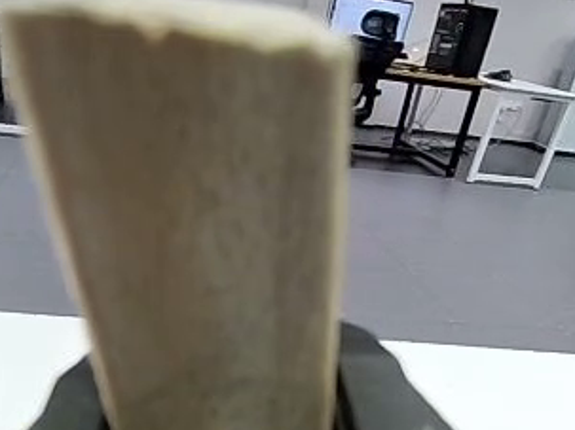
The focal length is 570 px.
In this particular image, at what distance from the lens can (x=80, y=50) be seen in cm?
4.6

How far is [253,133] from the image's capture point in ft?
0.17

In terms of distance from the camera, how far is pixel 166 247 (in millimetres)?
52

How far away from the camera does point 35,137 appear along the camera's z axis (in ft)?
0.16

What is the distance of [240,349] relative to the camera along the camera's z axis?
0.178 ft

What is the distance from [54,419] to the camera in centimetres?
5.8

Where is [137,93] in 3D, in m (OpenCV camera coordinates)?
(-0.012, -0.010, 0.048)

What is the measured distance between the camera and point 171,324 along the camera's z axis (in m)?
0.05

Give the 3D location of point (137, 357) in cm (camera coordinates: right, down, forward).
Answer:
(-1.4, 1.4, 5.3)

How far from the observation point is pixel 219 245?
0.05 meters

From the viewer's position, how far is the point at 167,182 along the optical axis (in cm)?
5.0

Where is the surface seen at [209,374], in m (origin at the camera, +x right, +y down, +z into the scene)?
(-0.007, 0.016, 0.054)
